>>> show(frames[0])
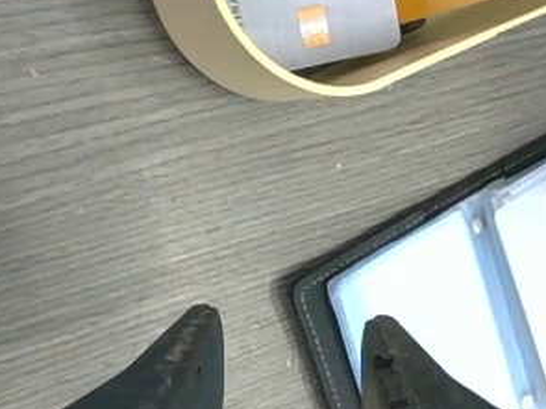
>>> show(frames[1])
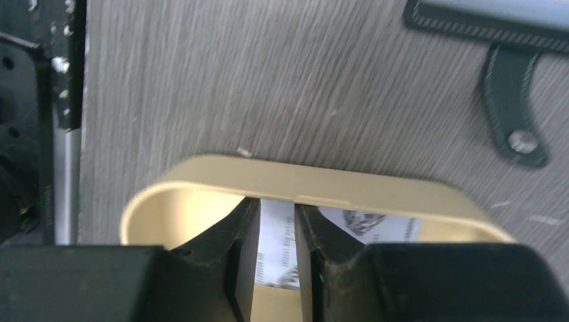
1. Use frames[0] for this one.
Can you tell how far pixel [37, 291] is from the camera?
Depth: 0.208 m.
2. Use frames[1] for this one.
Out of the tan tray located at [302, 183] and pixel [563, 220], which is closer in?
The tan tray located at [302, 183] is closer.
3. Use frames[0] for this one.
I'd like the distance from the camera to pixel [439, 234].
Around 0.266 m.
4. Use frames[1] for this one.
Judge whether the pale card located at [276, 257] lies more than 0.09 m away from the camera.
yes
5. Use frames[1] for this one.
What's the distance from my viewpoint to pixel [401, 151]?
It's about 0.153 m away.
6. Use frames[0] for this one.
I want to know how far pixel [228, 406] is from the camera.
Estimated at 0.237 m.
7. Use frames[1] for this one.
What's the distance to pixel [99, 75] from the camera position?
Its depth is about 0.156 m.
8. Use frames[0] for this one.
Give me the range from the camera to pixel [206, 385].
Roughly 0.118 m from the viewpoint.
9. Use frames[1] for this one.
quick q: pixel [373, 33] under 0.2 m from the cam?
yes
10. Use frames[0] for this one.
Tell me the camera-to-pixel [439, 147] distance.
Depth: 0.274 m.
